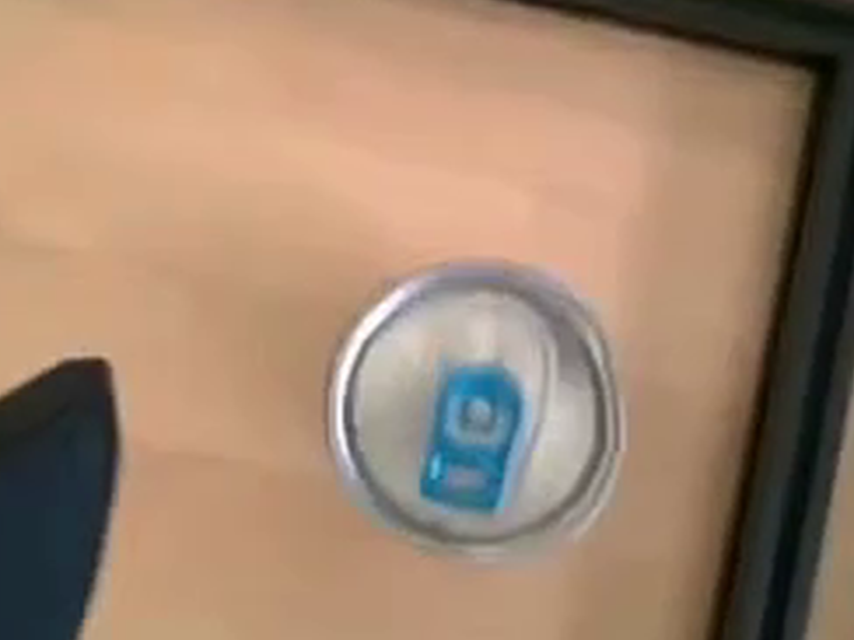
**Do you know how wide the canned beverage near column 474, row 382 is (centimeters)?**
about 8.4 cm

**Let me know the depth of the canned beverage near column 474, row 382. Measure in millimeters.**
about 324 mm

